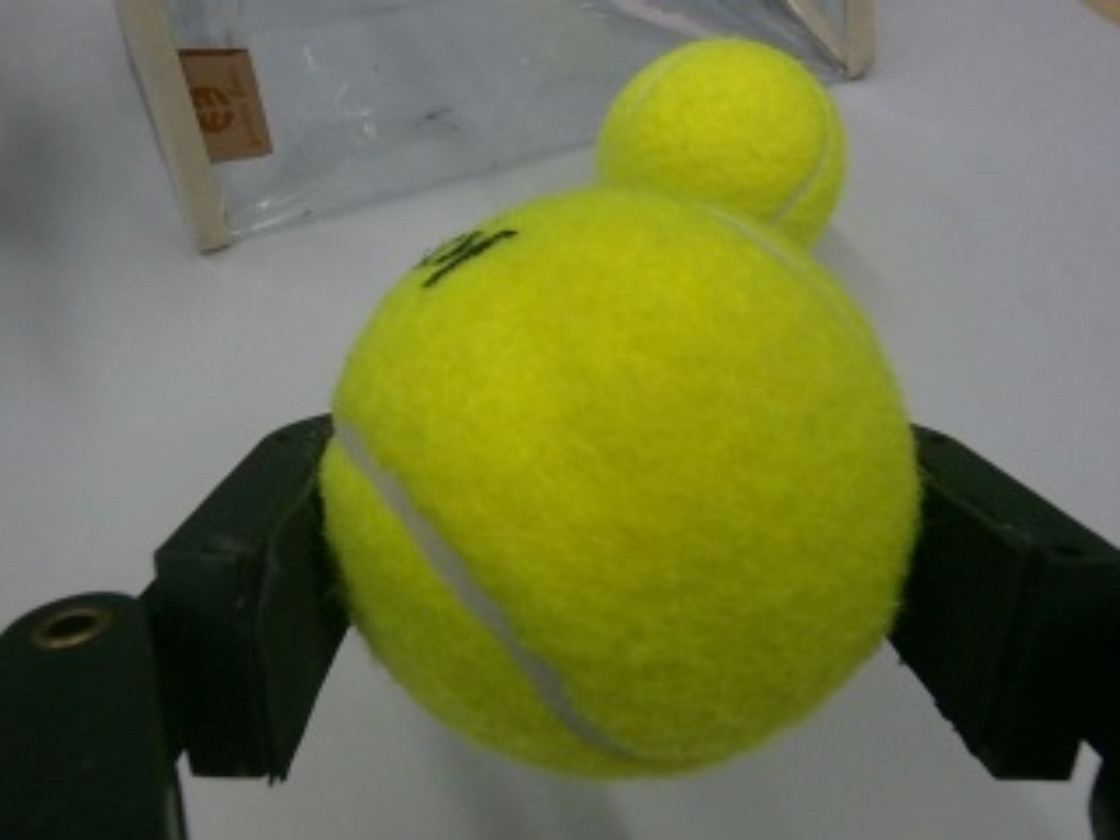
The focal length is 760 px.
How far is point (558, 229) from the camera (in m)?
0.074
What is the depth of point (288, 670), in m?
0.073
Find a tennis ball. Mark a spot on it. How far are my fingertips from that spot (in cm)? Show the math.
Where the fingertips would meet: at (598, 463), depth ≈ 11.2 cm
Tennis ball: at (617, 481), depth ≈ 6.4 cm
Forward = object depth - fingertip depth = 6.4 - 11.2 = -4.8 cm
Right of the fingertips ≈ -0.2 cm
Down from the fingertips ≈ -0.1 cm
Distance = √(forward² + right² + down²) = √((-4.8)² + (-0.2)² + (-0.1)²) = 4.8 cm
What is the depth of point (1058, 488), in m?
0.196
